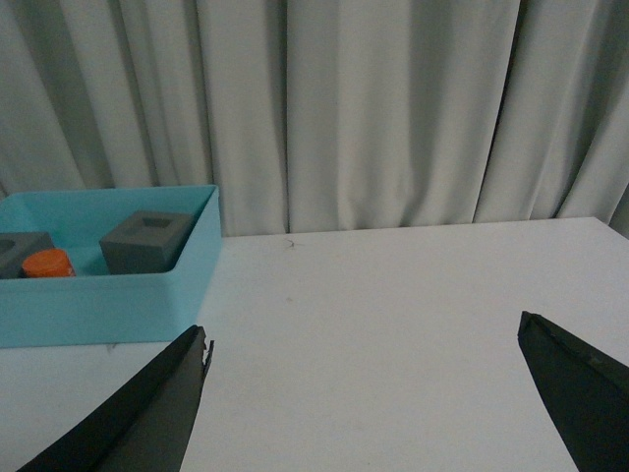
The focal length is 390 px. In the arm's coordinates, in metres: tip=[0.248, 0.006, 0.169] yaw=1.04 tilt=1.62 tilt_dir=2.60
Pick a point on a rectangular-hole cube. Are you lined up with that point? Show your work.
Rectangular-hole cube: pixel (144, 245)
Where the gripper would land, going straight down: below the image
Gap right in the image ≈ -0.226 m
Gap up in the image ≈ 0.354 m
Image right, in the arm's axes = (cos(yaw), sin(yaw)) = (cos(1.04), sin(1.04)) = (0.506, 0.862)
Image up, in the arm's axes = (-sin(yaw), cos(yaw)) = (-0.862, 0.506)
Move = gap right × image right + gap up × image up = -0.226 × (0.506, 0.862) + 0.354 × (-0.862, 0.506) = (-0.420, -0.016) m
New position = tip + move = (0.248, 0.006) + (-0.420, -0.016) = (-0.172, -0.010) m
Length of the move = √((-0.420)² + (-0.016)²) = 0.420 m
Lined up (within 0.02 m)? 0.420 ≥ 0.02, so no
